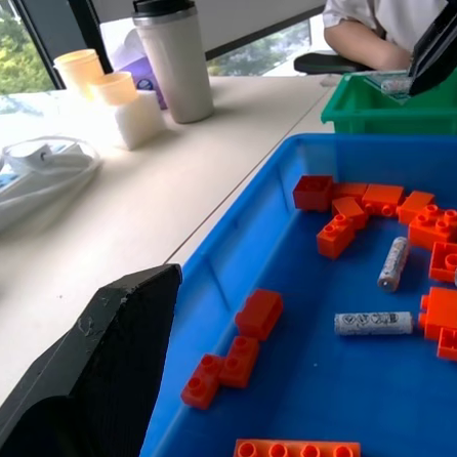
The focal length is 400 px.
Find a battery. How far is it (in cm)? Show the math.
Pixel: (361, 323)
Endpoints: (334, 324), (412, 323)
Size in the image = sqrt((412 - 334)^2 + (324 - 323)^2) = 78 px
Physical size ≈ 4.6 cm
Depth = focal length * physical size / size in the image = 400 * 4.6 / 78 = 23.6 cm
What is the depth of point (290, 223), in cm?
35.0
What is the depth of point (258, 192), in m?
0.30
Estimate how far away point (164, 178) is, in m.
0.48
